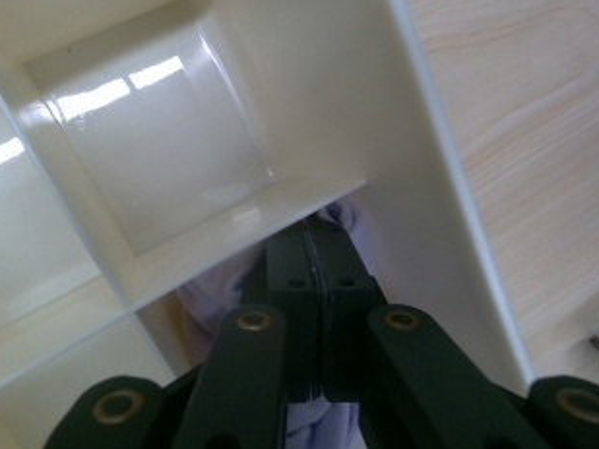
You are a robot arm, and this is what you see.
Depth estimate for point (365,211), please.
9.7 cm
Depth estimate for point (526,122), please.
17.4 cm
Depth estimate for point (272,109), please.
12.4 cm
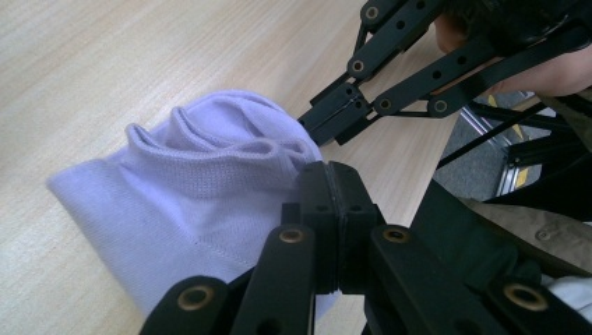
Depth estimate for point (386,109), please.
13.7 cm
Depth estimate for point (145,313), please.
10.9 cm
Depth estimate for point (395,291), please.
5.8 cm
